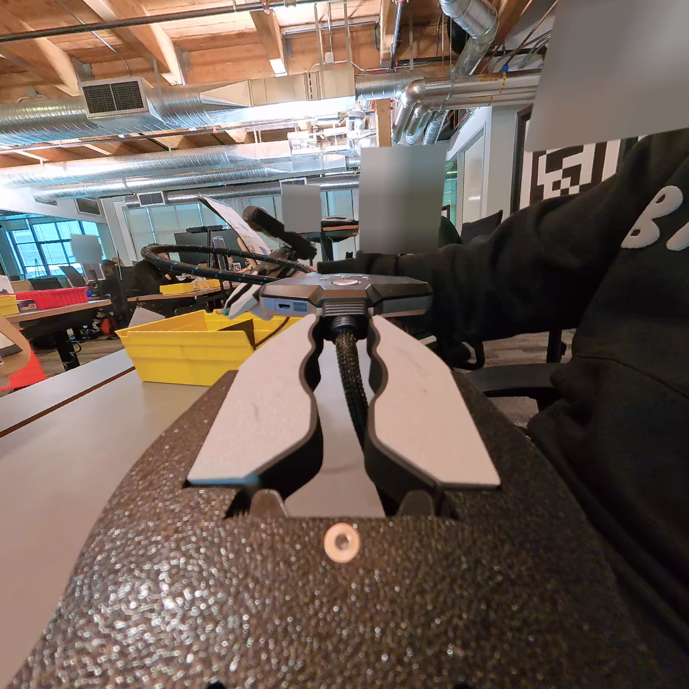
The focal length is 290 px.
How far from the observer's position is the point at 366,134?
14.895 ft

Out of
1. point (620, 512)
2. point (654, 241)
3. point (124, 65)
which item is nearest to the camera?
point (620, 512)

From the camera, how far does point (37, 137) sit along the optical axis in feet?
11.14

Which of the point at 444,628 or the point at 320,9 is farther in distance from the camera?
the point at 320,9

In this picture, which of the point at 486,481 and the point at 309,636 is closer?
the point at 309,636

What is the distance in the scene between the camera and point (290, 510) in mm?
237

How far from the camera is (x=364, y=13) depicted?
3.11 metres

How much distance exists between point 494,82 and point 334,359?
3812 mm

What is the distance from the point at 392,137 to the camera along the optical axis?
153.87 inches

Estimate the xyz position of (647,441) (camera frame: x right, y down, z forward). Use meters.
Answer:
(0.233, 0.075, 0.222)

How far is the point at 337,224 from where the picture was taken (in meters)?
2.92

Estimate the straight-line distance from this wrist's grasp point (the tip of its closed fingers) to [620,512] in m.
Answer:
0.27

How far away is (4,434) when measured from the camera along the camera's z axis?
1.324ft

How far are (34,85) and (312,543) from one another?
6.24 metres

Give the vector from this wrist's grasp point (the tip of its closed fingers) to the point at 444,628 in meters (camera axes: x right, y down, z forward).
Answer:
(0.014, 0.050, -0.103)

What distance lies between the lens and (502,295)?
0.40 m

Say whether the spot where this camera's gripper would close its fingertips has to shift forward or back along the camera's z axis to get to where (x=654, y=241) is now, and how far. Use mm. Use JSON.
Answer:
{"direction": "forward", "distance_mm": 116}

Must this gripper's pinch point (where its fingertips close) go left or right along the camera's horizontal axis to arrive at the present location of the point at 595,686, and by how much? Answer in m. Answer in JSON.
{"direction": "right", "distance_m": 0.032}

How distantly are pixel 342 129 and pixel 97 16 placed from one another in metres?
3.17

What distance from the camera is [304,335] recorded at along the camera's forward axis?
0.362ft

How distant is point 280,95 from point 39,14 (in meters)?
2.39

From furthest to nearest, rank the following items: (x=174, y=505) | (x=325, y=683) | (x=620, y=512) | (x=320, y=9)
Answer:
1. (x=320, y=9)
2. (x=620, y=512)
3. (x=174, y=505)
4. (x=325, y=683)

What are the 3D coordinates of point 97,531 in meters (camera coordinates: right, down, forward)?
(-0.046, 0.035, 0.054)

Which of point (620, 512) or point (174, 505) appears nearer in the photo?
point (174, 505)

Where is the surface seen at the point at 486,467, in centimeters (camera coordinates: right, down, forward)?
(3.2, 2.8, 6.5)

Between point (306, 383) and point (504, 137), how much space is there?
15.096 ft

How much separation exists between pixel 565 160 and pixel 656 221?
45.4cm
